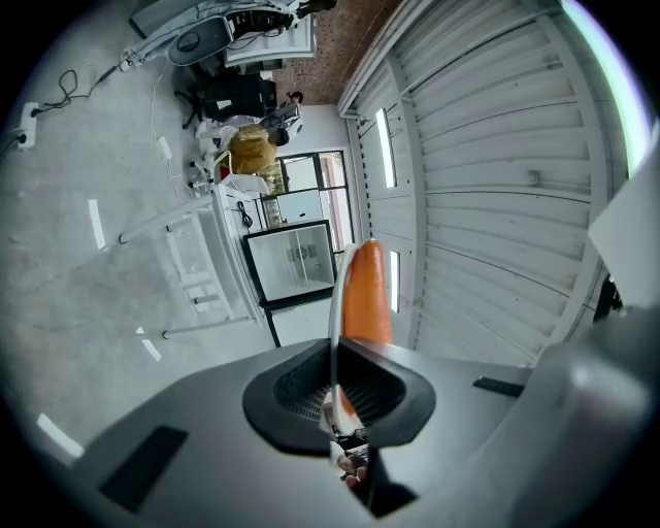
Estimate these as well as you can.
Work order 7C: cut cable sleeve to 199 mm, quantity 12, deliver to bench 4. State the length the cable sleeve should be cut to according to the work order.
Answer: 199 mm
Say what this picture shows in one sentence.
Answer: It is a sideways fisheye view from a gripper in a bright indoor workspace, with an orange object up close and tables and people in the background.
what depth is the carrot at pixel (364,295) at
Measure in feet. Return JSON.
Answer: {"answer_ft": 0.4}
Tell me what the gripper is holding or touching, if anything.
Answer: It appears to be holding an orange object that looks like a carrot.
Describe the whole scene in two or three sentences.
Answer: A wide fisheye view, turned on its side, shows a workshop-like room with a smooth grey floor, a white ribbed ceiling and bright strip lights. A white table with a dark-framed panel stands near a window, and people sit near desks and office chairs farther back. In the foreground is a grey gripper with an orange, carrot-like object at its dark opening.
